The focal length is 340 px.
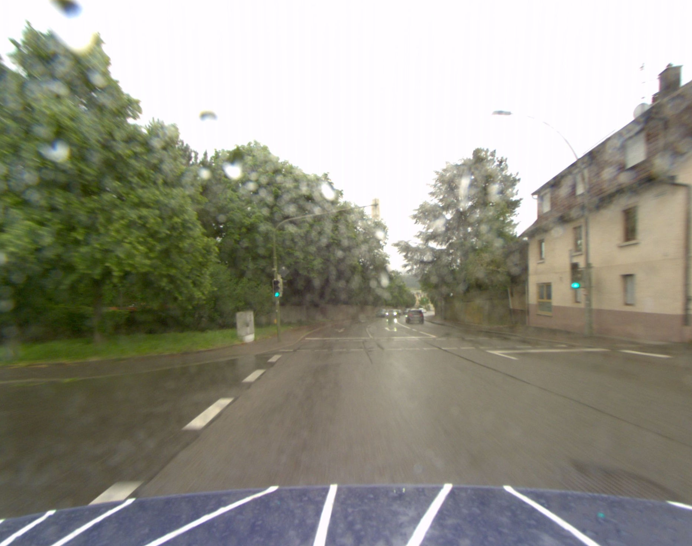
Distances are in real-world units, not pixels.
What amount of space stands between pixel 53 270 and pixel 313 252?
2038 centimetres

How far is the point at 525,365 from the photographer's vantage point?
9473 millimetres

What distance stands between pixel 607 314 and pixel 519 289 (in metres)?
11.9

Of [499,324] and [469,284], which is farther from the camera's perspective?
[469,284]

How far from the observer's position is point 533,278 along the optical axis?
22.7 m

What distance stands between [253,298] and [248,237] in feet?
17.6

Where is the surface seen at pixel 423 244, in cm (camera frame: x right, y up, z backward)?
(911, 324, -4107)

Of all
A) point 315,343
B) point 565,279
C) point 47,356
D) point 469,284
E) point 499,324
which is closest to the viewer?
point 47,356

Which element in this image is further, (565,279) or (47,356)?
(565,279)

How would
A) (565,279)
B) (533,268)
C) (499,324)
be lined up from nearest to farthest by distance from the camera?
(565,279) → (533,268) → (499,324)

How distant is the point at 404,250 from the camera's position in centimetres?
4038

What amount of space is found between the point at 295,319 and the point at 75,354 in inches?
991

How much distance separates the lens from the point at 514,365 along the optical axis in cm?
967

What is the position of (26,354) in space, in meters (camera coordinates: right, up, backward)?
(-9.56, -2.44, -9.58)

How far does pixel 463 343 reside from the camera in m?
16.2

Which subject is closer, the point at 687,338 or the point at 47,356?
the point at 47,356

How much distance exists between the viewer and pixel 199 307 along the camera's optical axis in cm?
1685

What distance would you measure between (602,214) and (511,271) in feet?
37.9

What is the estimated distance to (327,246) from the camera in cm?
3463

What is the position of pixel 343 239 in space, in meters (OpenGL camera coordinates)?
(-0.26, 2.90, -31.28)

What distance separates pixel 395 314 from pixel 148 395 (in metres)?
50.9

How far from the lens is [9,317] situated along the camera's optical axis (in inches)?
466

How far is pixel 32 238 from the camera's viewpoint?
28.7 ft
